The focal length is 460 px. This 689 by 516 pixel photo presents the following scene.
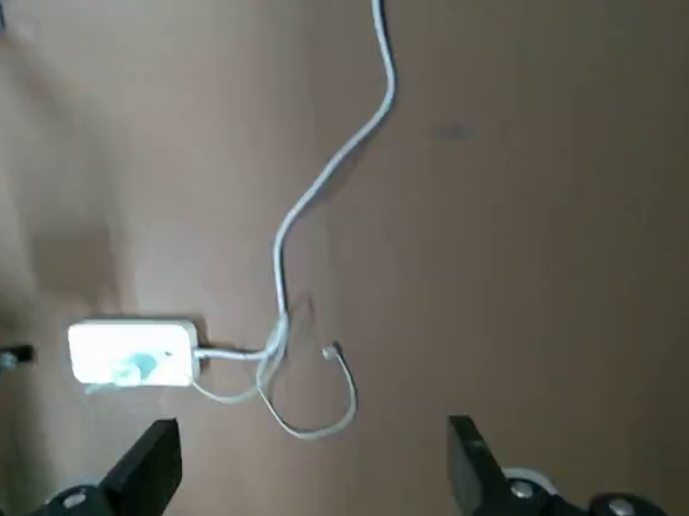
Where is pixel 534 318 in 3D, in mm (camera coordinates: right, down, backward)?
(252, 80, -600)

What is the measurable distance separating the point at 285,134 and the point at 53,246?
14.98 inches

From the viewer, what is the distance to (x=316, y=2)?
0.567m

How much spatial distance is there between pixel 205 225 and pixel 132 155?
0.459 feet

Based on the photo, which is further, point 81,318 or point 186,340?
point 81,318

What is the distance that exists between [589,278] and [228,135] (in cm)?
50.9

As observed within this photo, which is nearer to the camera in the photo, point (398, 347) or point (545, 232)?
point (545, 232)

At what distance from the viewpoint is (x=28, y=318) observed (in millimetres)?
677

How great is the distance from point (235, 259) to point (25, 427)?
1.472 ft

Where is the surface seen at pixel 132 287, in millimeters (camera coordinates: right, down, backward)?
(-307, 43, -652)

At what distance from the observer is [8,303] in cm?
67.7

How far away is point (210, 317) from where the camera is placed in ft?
2.123

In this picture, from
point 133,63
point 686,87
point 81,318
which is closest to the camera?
point 686,87

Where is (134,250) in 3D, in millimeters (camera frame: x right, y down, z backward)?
(-299, -11, -643)

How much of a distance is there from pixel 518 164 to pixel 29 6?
675 mm

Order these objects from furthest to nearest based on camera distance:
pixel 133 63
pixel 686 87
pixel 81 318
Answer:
1. pixel 81 318
2. pixel 133 63
3. pixel 686 87

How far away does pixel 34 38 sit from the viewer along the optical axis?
2.004 feet

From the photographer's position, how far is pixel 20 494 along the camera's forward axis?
728 millimetres

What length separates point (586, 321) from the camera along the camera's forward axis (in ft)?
1.948

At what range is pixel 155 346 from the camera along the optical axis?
0.632 metres

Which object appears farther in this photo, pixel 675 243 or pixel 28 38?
pixel 28 38

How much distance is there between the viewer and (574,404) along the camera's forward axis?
61.2 cm

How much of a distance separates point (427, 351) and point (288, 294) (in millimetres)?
207
